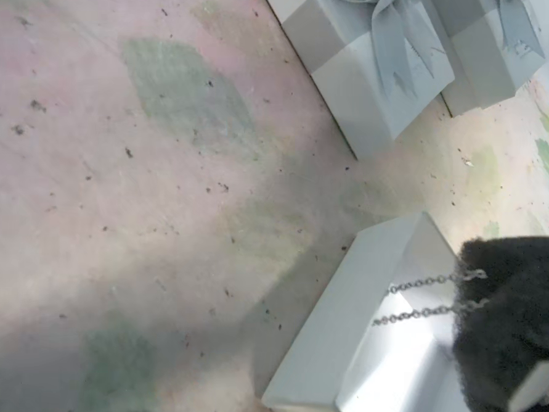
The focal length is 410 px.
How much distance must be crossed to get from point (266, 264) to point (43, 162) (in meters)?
0.064

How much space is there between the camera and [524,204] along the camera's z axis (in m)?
0.253

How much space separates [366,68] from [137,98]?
81mm

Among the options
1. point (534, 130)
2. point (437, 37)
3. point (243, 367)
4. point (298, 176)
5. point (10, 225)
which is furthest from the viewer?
point (534, 130)

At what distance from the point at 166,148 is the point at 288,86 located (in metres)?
0.056

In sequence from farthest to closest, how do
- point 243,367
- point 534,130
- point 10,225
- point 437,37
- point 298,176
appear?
point 534,130 > point 437,37 > point 298,176 > point 243,367 > point 10,225

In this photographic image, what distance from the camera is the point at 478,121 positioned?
0.793 feet

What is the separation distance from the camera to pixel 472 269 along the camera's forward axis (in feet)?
0.322

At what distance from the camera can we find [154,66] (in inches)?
4.89

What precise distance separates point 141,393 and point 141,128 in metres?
0.064

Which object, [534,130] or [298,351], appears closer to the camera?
[298,351]

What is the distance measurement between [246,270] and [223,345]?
0.021 meters

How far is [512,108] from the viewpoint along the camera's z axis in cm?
27.7

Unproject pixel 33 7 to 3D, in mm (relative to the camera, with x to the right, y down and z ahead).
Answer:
(-59, -46, 109)

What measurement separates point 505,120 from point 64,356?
0.275 m

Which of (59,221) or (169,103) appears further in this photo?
(169,103)

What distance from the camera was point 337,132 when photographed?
165 millimetres

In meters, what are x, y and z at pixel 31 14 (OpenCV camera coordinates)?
(-0.060, -0.044, 0.108)

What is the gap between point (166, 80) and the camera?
4.92 inches

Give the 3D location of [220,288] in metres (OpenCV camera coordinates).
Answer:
(-0.015, 0.022, 0.118)

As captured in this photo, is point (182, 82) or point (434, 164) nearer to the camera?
point (182, 82)

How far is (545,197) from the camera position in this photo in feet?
0.914

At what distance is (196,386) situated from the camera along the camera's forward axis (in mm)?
108
